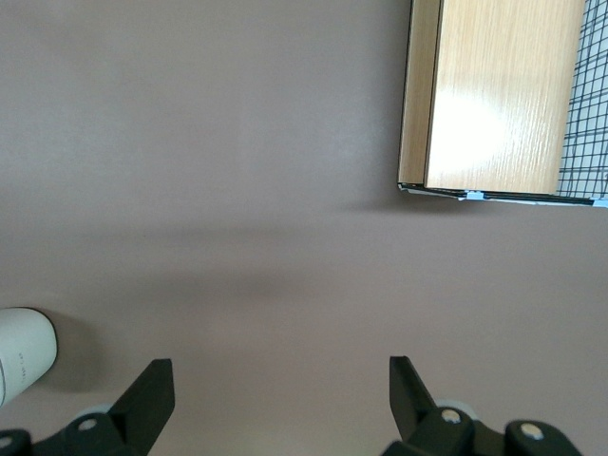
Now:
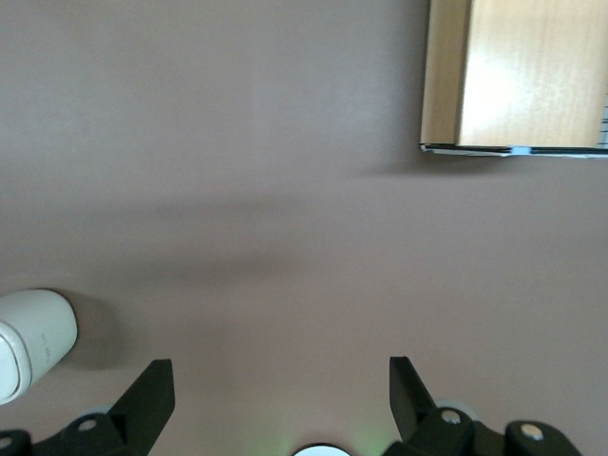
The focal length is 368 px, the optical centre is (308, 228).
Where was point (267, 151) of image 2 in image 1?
[252, 184]
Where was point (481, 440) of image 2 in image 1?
on the gripper
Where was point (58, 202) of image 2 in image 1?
[49, 224]
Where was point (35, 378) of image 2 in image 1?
[9, 397]
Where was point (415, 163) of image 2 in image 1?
[394, 201]
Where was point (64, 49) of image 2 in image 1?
[67, 83]
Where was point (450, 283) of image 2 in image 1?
[426, 318]
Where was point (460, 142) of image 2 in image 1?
[427, 184]
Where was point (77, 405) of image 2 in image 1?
[49, 428]
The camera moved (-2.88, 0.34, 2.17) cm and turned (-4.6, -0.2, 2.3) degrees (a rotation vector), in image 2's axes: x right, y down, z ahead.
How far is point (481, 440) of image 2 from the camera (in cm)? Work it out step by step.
Match in image 1: it moves with the camera, so can't triangulate
Estimated depth ≈ 9.2 cm
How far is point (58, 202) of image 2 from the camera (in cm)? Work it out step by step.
Match in image 1: (49, 224)
Lens distortion: small
Corrected for the turn = (49, 224) rotated by (4.6, 0.2, -2.3) degrees = (50, 205)
Parallax in x = 50 - 58 = -8 px, too small to triangulate
Estimated depth ≈ 58.2 cm
